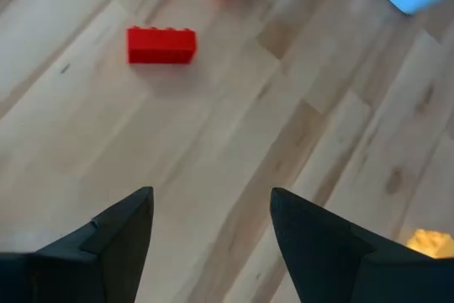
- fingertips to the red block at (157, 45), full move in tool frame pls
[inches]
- left by 1.6in, then up by 2.5in, then forward by 6.6in
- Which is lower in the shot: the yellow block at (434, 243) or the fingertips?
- the yellow block at (434, 243)
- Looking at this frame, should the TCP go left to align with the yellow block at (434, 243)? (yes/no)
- no
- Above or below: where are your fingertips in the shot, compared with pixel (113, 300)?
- above
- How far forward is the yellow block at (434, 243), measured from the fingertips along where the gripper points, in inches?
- 5.7in
